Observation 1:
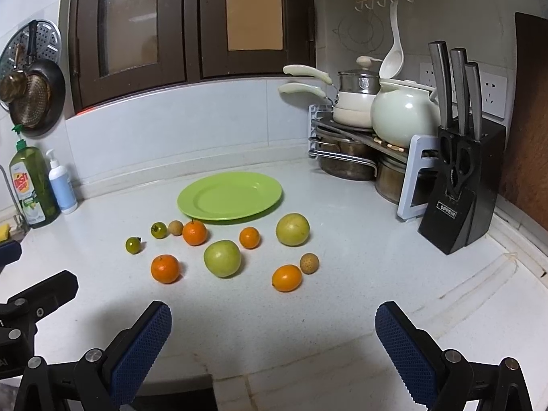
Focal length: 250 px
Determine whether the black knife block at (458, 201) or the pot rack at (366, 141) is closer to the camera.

the black knife block

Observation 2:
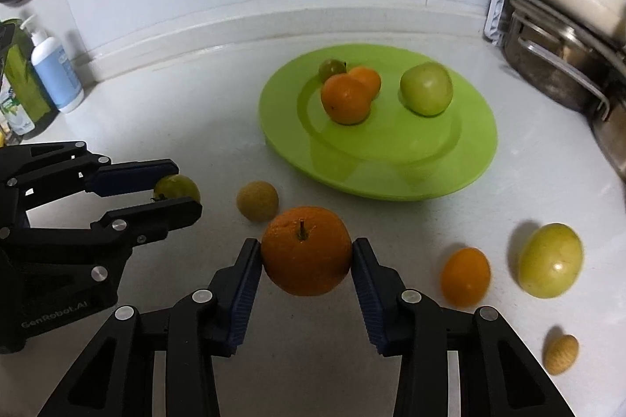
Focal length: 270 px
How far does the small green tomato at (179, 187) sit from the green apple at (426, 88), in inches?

Estimated: 8.0 inches.

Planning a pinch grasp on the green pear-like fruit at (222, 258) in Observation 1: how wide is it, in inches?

I'd say 2.0 inches.

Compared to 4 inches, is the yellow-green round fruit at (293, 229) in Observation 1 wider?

No.

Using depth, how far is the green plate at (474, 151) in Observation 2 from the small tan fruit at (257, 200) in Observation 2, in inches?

Best guess: 6.7 inches.

